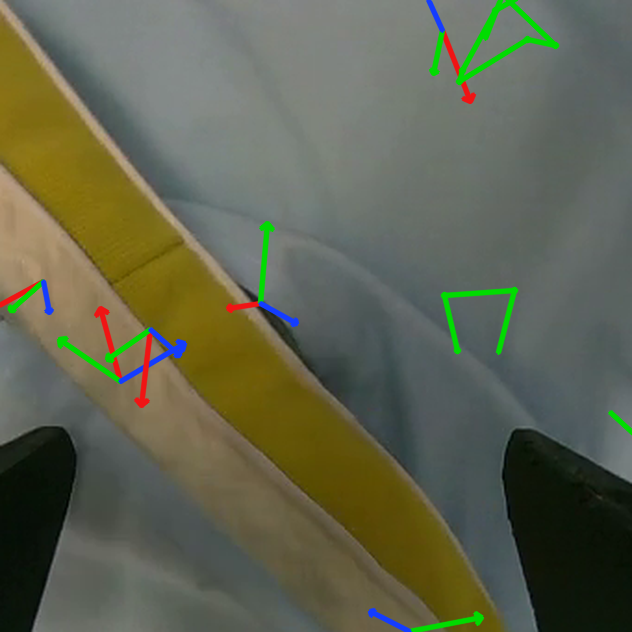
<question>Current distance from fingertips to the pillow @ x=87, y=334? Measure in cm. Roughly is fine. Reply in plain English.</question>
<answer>The pillow @ x=87, y=334 is 5 centimeters away.</answer>
